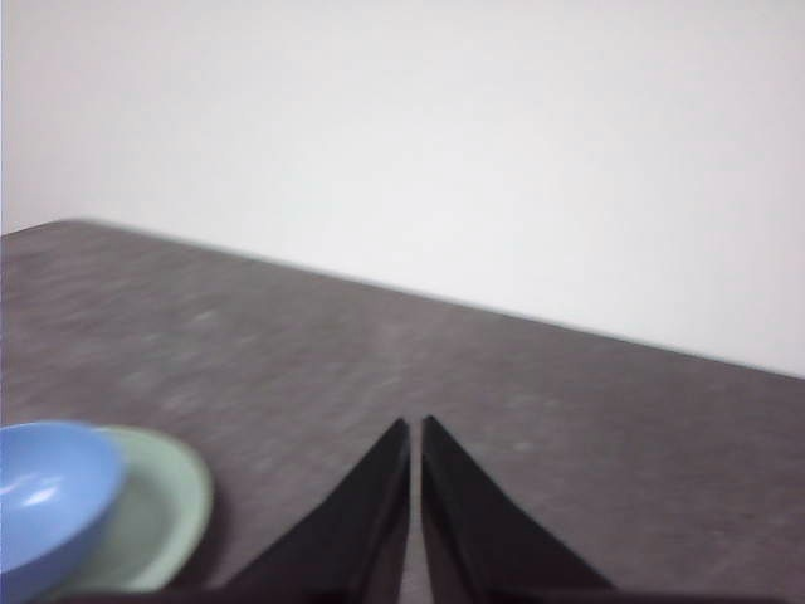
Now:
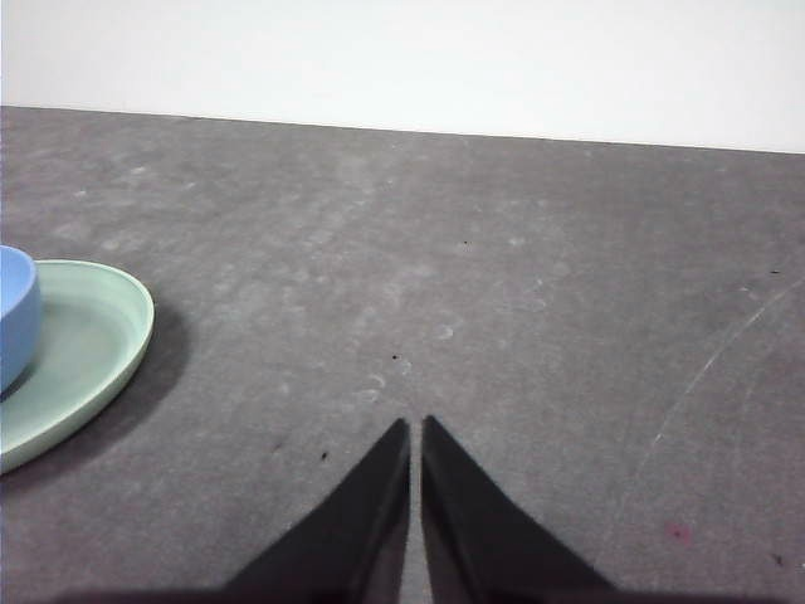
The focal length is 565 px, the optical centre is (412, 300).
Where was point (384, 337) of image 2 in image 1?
hidden
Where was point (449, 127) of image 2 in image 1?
[478, 301]
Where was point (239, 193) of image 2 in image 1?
[287, 355]
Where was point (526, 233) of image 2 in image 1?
[534, 438]
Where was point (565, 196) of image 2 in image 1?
[574, 398]
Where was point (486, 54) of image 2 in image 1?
[517, 249]
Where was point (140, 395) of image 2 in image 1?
[185, 582]
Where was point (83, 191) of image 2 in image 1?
[152, 336]
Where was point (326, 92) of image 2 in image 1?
[374, 257]
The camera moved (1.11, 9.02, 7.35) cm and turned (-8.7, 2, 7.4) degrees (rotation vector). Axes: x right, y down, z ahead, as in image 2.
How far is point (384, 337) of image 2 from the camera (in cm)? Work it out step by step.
Same point in image 1: hidden, so can't triangulate
Estimated depth ≈ 35.6 cm
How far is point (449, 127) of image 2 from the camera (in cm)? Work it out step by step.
Same point in image 1: (478, 301)
Lens distortion: small
Without the rotation = (478, 301) rotated by (8.7, -2, -7.4) degrees = (453, 208)
Parallax in y = 208 - 127 = 81 px
Pixels from centre = 208 - 300 = -92 px
Depth = (focal length × move down - pixels from centre × move ahead) / parallax = (565 × 9.02 - (-92) × 7.35) / 81 = (5096.3 - (-676.2)) / 81 = 5772.5 / 81 = 71.3 cm
